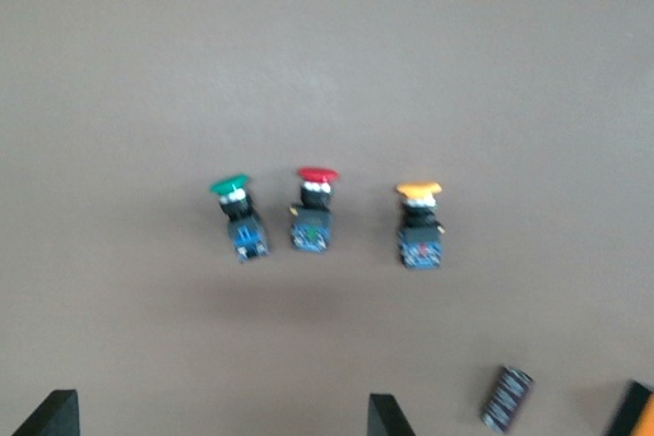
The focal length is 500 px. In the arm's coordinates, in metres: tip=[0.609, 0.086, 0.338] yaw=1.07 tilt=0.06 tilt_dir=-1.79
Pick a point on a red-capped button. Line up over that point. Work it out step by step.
Red-capped button: pixel (312, 174)
Spot straight below the gripper: (266, 245)
Offset right in the picture ≈ 0.044 m
Offset up in the picture ≈ 0.067 m
Picture right, in the arm's axes = (cos(yaw), sin(yaw)) = (cos(1.07), sin(1.07)) = (0.480, 0.877)
Picture up, in the arm's axes = (-sin(yaw), cos(yaw)) = (-0.877, 0.480)
Move = offset right · picture right + offset up · picture up = 0.044 · (0.480, 0.877) + 0.067 · (-0.877, 0.480) = (-0.038, 0.071) m
Target = tip + move = (0.609, 0.086) + (-0.038, 0.071) = (0.571, 0.157) m
Length of the move = √((-0.038)² + 0.071²) = 0.081 m
Lined up already (within 0.02 m)? 0.081 ≥ 0.02, so no
